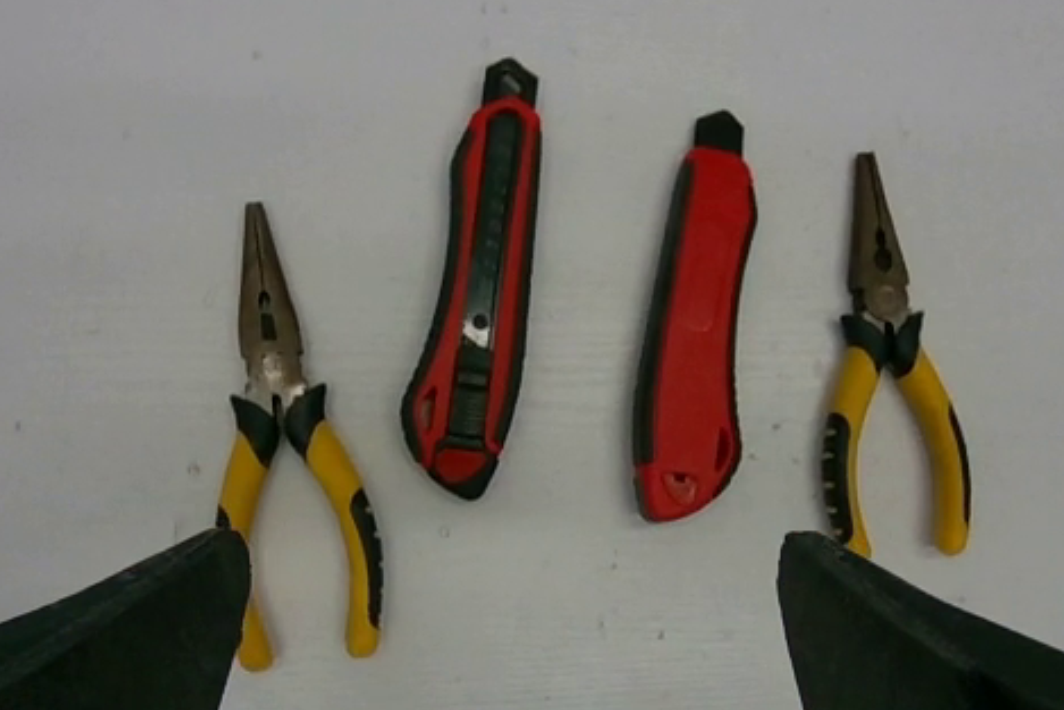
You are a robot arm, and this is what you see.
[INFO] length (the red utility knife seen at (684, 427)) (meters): 0.153
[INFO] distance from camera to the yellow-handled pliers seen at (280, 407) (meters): 0.306
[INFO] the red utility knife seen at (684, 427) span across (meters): 0.032
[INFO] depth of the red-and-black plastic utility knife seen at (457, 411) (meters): 0.307
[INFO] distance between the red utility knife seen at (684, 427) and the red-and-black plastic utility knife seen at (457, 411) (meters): 0.081
